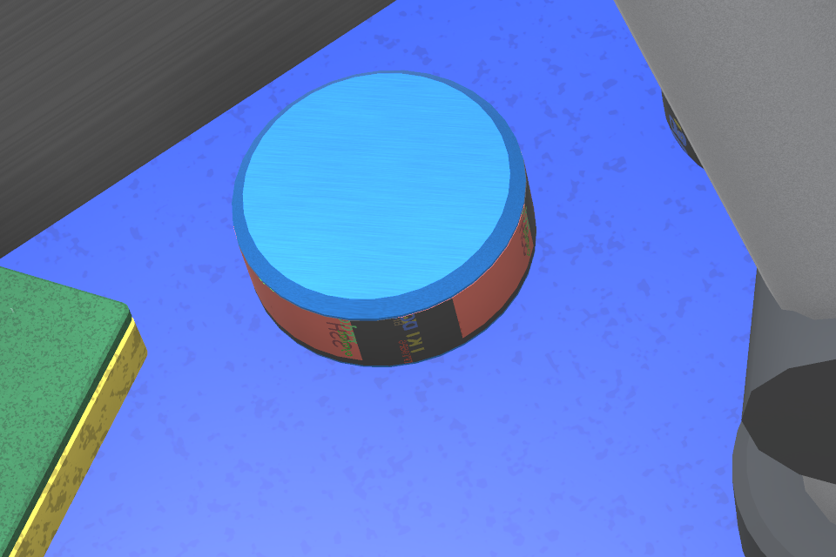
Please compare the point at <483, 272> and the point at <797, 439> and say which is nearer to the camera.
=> The point at <797, 439> is in front.
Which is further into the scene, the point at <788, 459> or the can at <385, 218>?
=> The can at <385, 218> is farther.
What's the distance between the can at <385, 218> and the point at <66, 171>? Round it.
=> Straight line: 11 cm.
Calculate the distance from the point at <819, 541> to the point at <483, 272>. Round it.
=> Somewhere around 13 cm.
